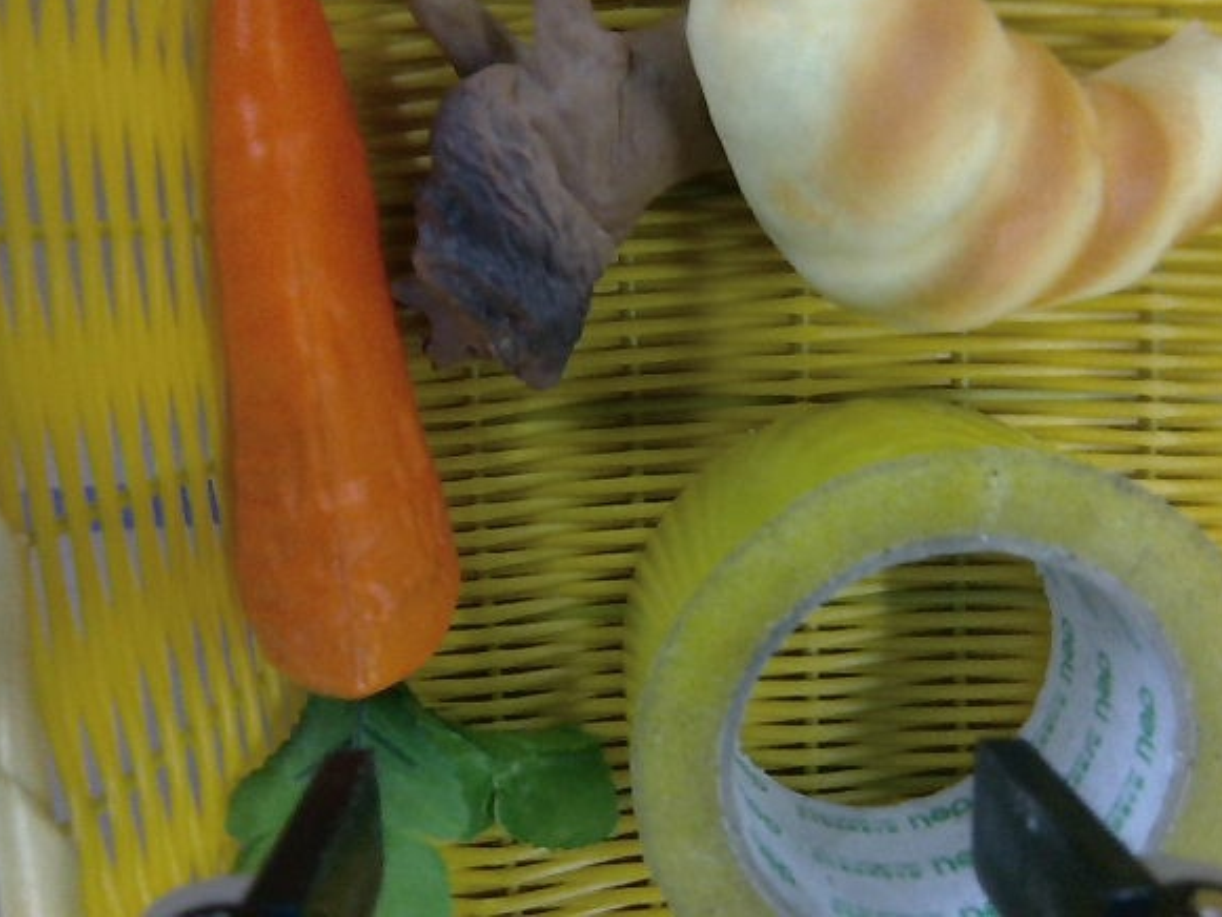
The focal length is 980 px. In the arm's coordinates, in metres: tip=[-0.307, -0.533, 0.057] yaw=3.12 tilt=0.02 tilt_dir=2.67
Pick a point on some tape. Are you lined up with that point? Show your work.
Tape: at (909, 539)
Going straight down, the gripper lands at: (667, 754)
Error right in the picture ~ 0.040 m
Error up in the picture ~ 0.036 m
Picture right, in the arm's axes = (cos(yaw), sin(yaw)) = (cos(3.12), sin(3.12)) = (-1.000, 0.022)
Picture up, in the arm's axes = (-sin(yaw), cos(yaw)) = (-0.022, -1.000)
Move = error right * picture right + error up * picture up = 0.040 * (-1.000, 0.022) + 0.036 * (-0.022, -1.000) = (-0.041, -0.035) m
Target = tip + move = (-0.307, -0.533) + (-0.041, -0.035) = (-0.348, -0.568) m
Length of the move = sqrt((-0.041)**2 + (-0.035)**2) = 0.054 m
Lined up (within 0.02 m)? 0.054 >= 0.02, so no
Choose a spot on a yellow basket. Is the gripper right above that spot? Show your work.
Yellow basket: at (68, 329)
Going straight down, the gripper lands at: (667, 754)
Error right in the picture ~ -0.093 m
Error up in the picture ~ 0.073 m
Picture right, in the arm's axes = (cos(yaw), sin(yaw)) = (cos(3.12), sin(3.12)) = (-1.000, 0.022)
Picture up, in the arm's axes = (-sin(yaw), cos(yaw)) = (-0.022, -1.000)
Move = error right * picture right + error up * picture up = -0.093 * (-1.000, 0.022) + 0.073 * (-0.022, -1.000) = (0.091, -0.075) m
Target = tip + move = (-0.307, -0.533) + (0.091, -0.075) = (-0.216, -0.608) m
Length of the move = sqrt(0.091**2 + (-0.075)**2) = 0.118 m
Lined up (within 0.02 m)? 0.118 >= 0.02, so no
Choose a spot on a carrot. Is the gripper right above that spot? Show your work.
Carrot: at (318, 350)
Going straight down, the gripper lands at: (667, 754)
Error right in the picture ~ -0.057 m
Error up in the picture ~ 0.069 m
Picture right, in the arm's axes = (cos(yaw), sin(yaw)) = (cos(3.12), sin(3.12)) = (-1.000, 0.022)
Picture up, in the arm's axes = (-sin(yaw), cos(yaw)) = (-0.022, -1.000)
Move = error right * picture right + error up * picture up = -0.057 * (-1.000, 0.022) + 0.069 * (-0.022, -1.000) = (0.055, -0.070) m
Target = tip + move = (-0.307, -0.533) + (0.055, -0.070) = (-0.252, -0.603) m
Length of the move = sqrt(0.055**2 + (-0.070)**2) = 0.089 m
Lined up (within 0.02 m)? 0.089 >= 0.02, so no
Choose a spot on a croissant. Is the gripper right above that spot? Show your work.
Croissant: at (909, 118)
Going straight down, the gripper lands at: (667, 754)
Error right in the picture ~ 0.035 m
Error up in the picture ~ 0.100 m
Picture right, in the arm's axes = (cos(yaw), sin(yaw)) = (cos(3.12), sin(3.12)) = (-1.000, 0.022)
Picture up, in the arm's axes = (-sin(yaw), cos(yaw)) = (-0.022, -1.000)
Move = error right * picture right + error up * picture up = 0.035 * (-1.000, 0.022) + 0.100 * (-0.022, -1.000) = (-0.037, -0.099) m
Target = tip + move = (-0.307, -0.533) + (-0.037, -0.099) = (-0.344, -0.632) m
Length of the move = sqrt((-0.037)**2 + (-0.099)**2) = 0.106 m
Lined up (within 0.02 m)? 0.106 >= 0.02, so no
